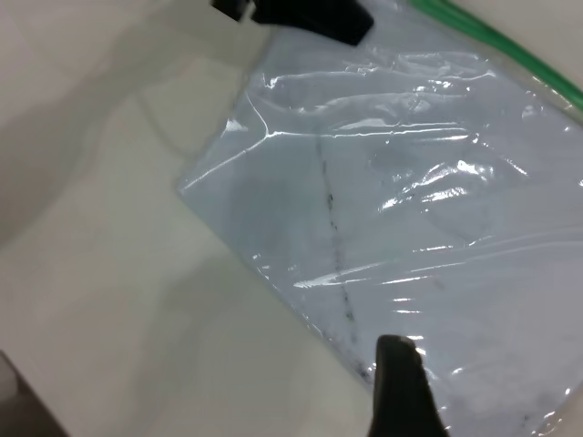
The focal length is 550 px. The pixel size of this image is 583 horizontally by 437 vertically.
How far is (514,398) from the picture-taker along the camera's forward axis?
31.7 centimetres

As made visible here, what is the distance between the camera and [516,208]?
0.349m

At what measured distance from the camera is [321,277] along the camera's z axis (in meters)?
0.366

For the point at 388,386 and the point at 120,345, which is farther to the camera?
the point at 120,345

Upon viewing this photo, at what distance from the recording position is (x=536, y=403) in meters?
0.314

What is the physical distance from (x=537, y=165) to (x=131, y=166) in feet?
0.953

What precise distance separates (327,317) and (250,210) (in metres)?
0.093

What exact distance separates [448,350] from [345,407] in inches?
2.82

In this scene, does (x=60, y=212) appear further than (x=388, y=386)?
Yes

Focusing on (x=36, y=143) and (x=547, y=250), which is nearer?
(x=547, y=250)

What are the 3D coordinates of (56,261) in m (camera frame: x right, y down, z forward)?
(-0.176, 0.030, 0.427)

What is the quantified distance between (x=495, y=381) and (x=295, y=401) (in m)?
0.120

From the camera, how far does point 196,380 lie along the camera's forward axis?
1.217 feet

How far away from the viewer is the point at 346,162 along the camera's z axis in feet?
1.254

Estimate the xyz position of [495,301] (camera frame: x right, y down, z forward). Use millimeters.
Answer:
(125, 47, 336)

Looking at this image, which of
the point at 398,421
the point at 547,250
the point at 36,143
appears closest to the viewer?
the point at 398,421

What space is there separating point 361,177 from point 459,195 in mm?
65

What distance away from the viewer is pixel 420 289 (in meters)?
0.350

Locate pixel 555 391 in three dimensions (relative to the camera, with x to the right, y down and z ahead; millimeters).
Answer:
(150, 94, 313)

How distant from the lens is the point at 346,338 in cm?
35.2

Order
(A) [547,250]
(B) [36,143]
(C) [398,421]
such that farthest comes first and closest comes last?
(B) [36,143], (A) [547,250], (C) [398,421]

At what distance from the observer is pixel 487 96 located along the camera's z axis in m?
0.376

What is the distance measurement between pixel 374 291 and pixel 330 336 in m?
0.040
